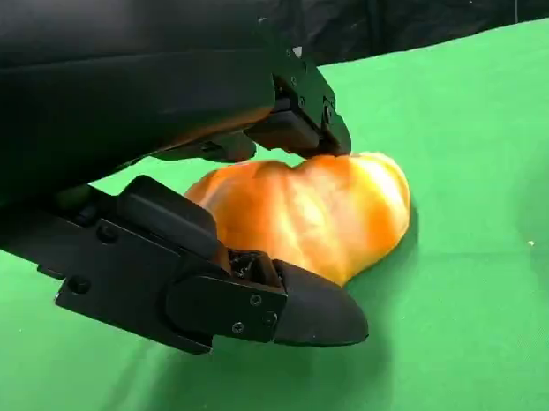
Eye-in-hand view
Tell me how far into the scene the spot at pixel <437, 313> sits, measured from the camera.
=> Looks like 12.3 cm.
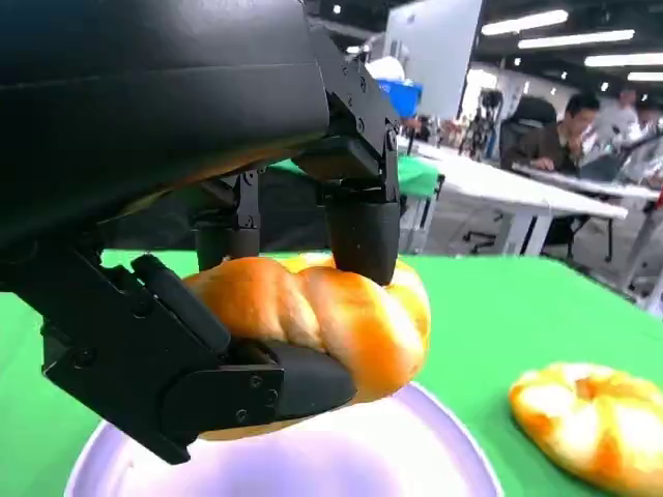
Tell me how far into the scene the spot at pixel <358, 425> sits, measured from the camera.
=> Looks like 25.2 cm.
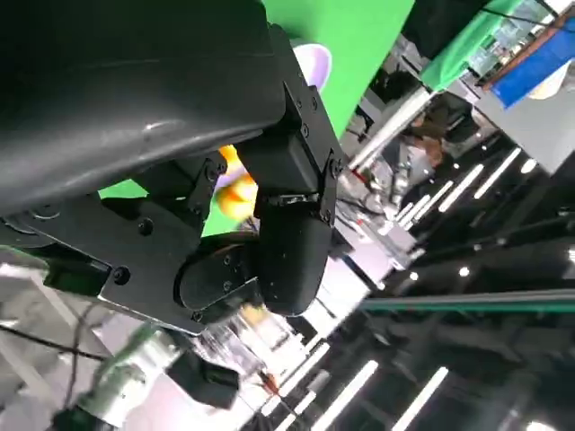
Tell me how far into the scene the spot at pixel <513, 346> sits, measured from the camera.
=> Looks like 324.8 cm.
